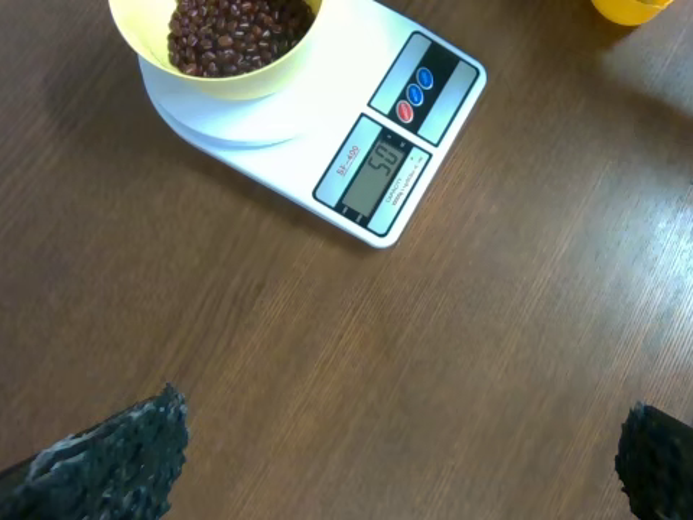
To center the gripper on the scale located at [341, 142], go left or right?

left

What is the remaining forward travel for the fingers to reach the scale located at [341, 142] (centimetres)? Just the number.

24

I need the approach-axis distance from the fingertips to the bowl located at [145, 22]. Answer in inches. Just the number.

9

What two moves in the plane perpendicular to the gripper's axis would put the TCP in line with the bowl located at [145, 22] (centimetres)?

15 left, then 8 up

